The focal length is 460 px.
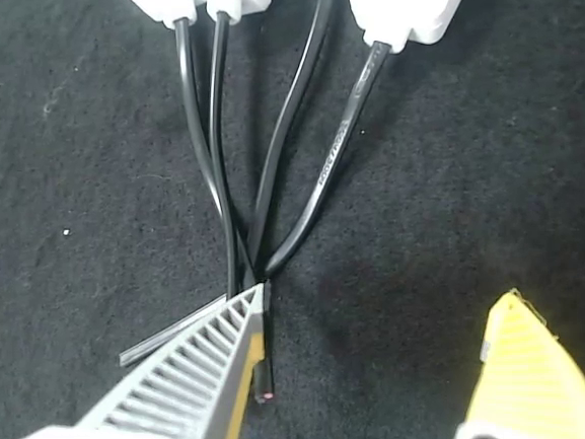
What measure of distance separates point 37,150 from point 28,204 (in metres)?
0.022

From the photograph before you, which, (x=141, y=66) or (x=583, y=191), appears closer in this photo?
(x=583, y=191)

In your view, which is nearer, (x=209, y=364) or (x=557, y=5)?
(x=209, y=364)

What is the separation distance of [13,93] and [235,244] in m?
0.124

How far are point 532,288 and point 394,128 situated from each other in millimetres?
61

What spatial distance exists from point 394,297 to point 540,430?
0.062 metres

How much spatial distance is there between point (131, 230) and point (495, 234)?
0.403 feet

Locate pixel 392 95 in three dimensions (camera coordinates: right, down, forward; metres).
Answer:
(0.032, -0.039, 0.146)

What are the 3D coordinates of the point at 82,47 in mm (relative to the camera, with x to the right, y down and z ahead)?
(-84, -69, 186)

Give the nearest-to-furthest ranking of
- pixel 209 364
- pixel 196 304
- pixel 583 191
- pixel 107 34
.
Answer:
1. pixel 209 364
2. pixel 583 191
3. pixel 196 304
4. pixel 107 34

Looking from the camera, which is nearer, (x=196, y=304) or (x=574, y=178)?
(x=574, y=178)

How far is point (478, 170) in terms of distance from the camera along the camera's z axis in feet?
0.444

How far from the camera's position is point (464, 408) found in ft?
0.424

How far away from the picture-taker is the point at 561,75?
132 millimetres

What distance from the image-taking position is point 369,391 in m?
0.138

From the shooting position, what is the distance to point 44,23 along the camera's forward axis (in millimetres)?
194

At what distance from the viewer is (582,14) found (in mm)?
132

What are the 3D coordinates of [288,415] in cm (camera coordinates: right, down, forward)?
(-0.1, 6.1, 14.4)

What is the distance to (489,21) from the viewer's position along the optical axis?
139 millimetres

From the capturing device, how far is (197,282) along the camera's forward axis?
15.9cm

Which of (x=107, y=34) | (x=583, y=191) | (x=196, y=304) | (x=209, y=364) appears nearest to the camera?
(x=209, y=364)

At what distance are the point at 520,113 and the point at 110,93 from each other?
14.5 centimetres

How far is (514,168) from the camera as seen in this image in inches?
5.22
